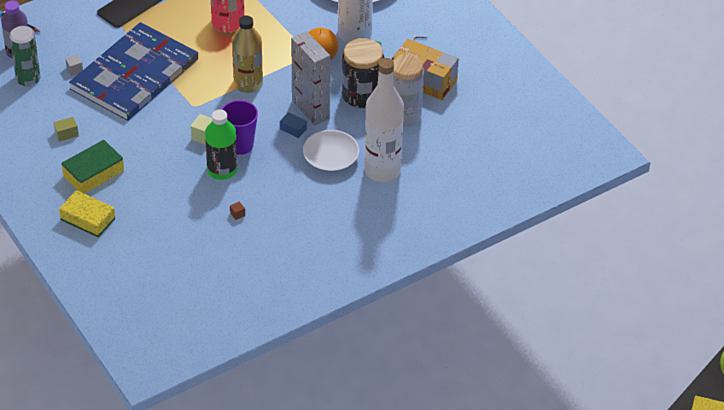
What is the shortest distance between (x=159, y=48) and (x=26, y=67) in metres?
0.296

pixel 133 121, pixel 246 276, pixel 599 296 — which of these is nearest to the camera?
pixel 246 276

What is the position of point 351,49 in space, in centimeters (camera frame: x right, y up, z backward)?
(-2.2, 32.6, -427.6)

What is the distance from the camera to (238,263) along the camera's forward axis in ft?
13.254

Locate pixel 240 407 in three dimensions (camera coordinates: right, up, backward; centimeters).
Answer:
(-27.9, -46.5, -466.0)

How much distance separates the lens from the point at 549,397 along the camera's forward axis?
4695 mm

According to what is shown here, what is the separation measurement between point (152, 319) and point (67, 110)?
2.009ft

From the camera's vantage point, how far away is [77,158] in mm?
4172

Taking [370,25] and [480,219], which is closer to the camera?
[480,219]

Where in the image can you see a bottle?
(383,127)

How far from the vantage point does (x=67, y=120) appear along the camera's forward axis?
426.2cm

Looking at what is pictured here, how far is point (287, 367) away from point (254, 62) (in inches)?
31.78

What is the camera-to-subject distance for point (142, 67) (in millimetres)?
4389

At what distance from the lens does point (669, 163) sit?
205.22 inches

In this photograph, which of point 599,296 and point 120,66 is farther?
point 599,296

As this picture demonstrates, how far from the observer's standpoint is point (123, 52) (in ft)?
14.497

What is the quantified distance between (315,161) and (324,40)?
30.7cm

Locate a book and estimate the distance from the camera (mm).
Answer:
(133, 71), 4379 mm

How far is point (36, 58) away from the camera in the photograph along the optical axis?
4.330 m
